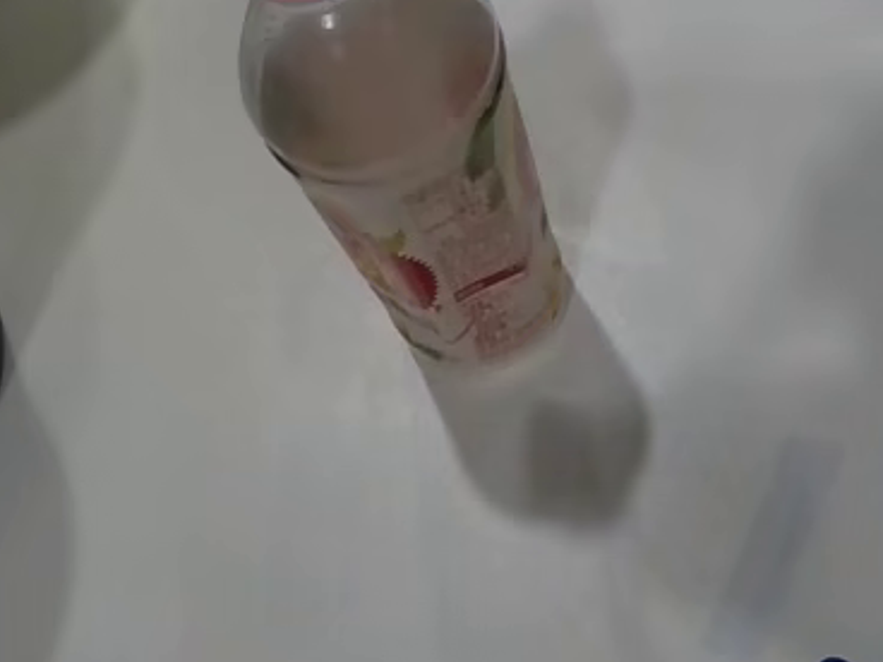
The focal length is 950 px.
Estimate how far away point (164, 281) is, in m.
0.411
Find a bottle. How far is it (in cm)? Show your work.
Location: (392, 92)
Edge pixels: (250, 114), (503, 47)
Apparent span = √((503 - 250)² + (114 - 47)²) = 262 px
Real span ≈ 6.5 cm
Depth = focal length · real span / apparent span = 950 · 6.5 / 262 = 23.6 cm
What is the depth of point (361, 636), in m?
0.347
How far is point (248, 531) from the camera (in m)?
0.369
